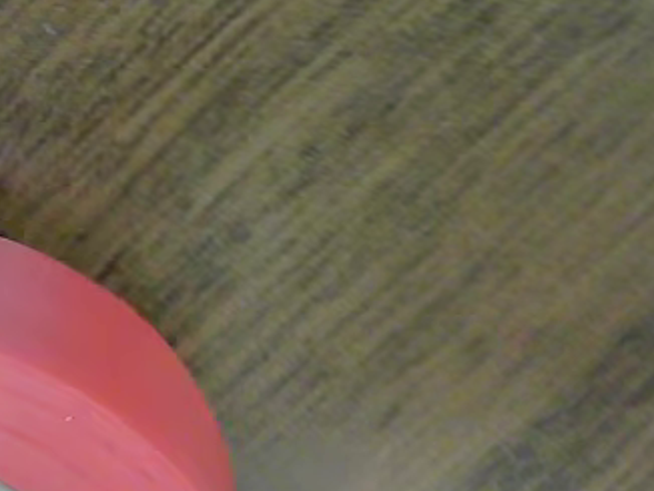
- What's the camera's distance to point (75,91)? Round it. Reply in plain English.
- In camera coordinates, point (75,91) has a depth of 0.10 metres.
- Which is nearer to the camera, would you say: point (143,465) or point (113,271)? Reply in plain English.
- Measured from the camera, the closer of point (143,465) and point (113,271) is point (143,465).
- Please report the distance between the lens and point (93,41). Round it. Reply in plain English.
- The camera is separated from point (93,41) by 0.10 metres.
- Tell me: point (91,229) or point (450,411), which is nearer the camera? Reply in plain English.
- For point (91,229) versus point (450,411), closer to the camera is point (91,229).
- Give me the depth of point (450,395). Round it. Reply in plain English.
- Point (450,395) is at a depth of 0.13 metres.
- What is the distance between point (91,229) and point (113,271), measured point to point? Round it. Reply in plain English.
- A straight line from point (91,229) to point (113,271) would be 0.01 metres long.
